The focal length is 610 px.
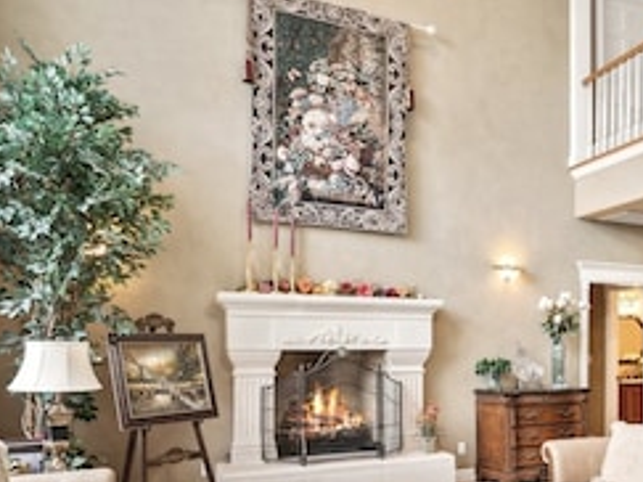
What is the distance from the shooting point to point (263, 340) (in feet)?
15.7

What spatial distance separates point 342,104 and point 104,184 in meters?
2.25

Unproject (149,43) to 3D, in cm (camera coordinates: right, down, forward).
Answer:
(-113, -135, 517)

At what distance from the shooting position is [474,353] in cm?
540

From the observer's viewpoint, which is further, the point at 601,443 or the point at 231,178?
the point at 231,178

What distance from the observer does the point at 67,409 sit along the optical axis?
12.6 feet

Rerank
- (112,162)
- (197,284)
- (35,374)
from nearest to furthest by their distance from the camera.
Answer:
(35,374) → (112,162) → (197,284)

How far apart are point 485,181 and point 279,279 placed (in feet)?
7.13

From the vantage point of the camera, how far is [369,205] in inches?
209

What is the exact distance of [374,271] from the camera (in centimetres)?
528

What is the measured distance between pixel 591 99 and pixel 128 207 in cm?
429

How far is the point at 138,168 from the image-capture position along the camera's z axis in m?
3.89

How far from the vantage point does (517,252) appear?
5.63 meters

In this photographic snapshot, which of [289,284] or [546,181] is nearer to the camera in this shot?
[289,284]

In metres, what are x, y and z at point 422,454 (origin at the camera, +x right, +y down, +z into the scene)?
(0.88, 1.82, 4.86)

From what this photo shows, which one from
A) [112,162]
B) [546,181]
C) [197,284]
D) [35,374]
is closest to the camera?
[35,374]

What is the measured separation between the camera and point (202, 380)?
438 cm

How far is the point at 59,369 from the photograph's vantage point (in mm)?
3285

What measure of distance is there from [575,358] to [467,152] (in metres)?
2.26

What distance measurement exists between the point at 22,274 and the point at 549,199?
172 inches

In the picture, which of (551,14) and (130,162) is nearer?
(130,162)

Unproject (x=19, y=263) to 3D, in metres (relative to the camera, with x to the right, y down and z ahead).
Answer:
(-1.60, 0.19, 3.90)

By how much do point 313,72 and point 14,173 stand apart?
2.48 metres
